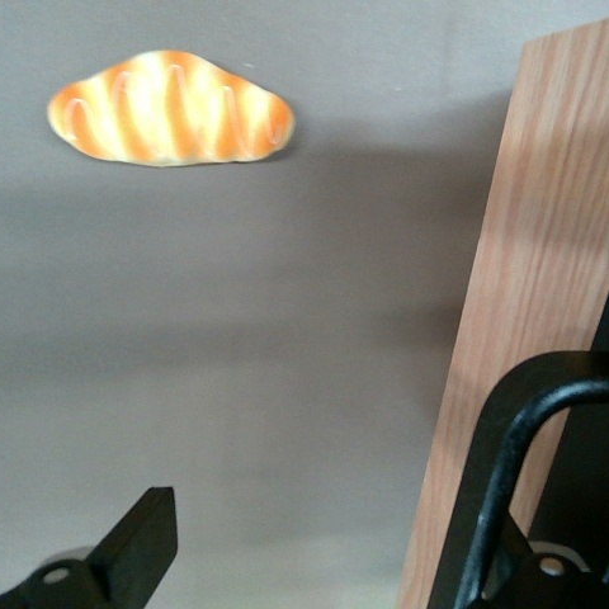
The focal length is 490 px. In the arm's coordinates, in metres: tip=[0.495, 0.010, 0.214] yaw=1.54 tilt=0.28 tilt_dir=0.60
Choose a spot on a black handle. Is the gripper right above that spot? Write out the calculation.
Black handle: pixel (500, 438)
Spot straight below the gripper: (285, 273)
Gap right in the picture ≈ 0.042 m
Gap up in the picture ≈ 0.035 m (as if seen from straight overhead; perspective puts the point's pixel below the landing spot)
Picture right, in the arm's axes = (cos(yaw), sin(yaw)) = (cos(1.54), sin(1.54)) = (0.031, 1.000)
Picture up, in the arm's axes = (-sin(yaw), cos(yaw)) = (-1.000, 0.031)
Move = gap right × picture right + gap up × picture up = 0.042 × (0.031, 1.000) + 0.035 × (-1.000, 0.031) = (-0.034, 0.043) m
Target = tip + move = (0.495, 0.010) + (-0.034, 0.043) = (0.461, 0.053) m
Length of the move = √((-0.034)² + 0.043²) = 0.055 m
Lined up (within 0.02 m)? 0.055 ≥ 0.02, so no
